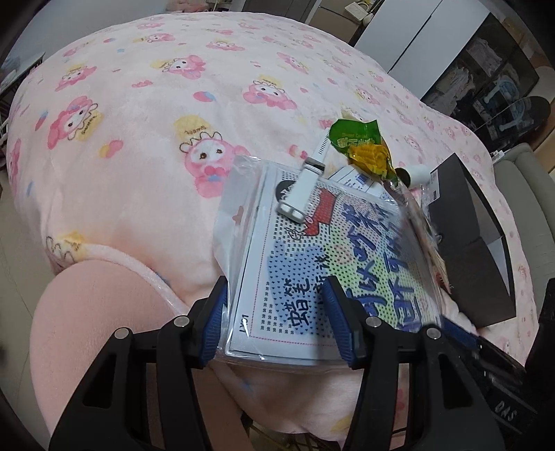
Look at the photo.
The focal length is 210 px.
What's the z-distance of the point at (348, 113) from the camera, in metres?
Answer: 0.368
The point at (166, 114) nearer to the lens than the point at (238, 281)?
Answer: no
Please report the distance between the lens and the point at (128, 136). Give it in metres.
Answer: 0.157
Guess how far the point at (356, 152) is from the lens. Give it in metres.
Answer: 0.286
